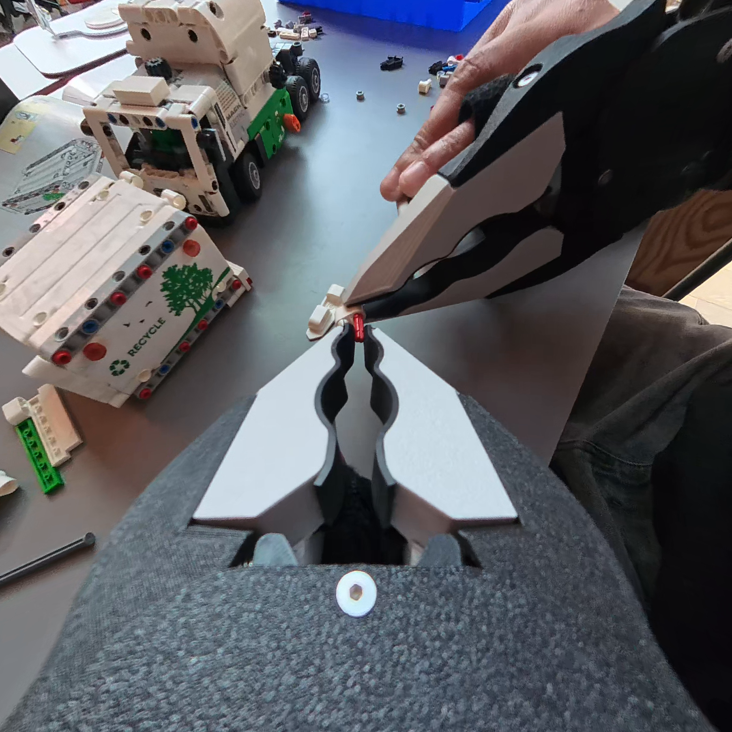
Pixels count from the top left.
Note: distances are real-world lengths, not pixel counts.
The vector from the spot at (197, 333) to the spot at (228, 361) has a length of 1 inch.
The scene depth at the spot at (197, 333) is 7 inches.
distance from the spot at (200, 42) to the spot at (169, 176) is roughly 3 inches
In this image, the depth of the spot at (228, 361) is roughly 8 inches.
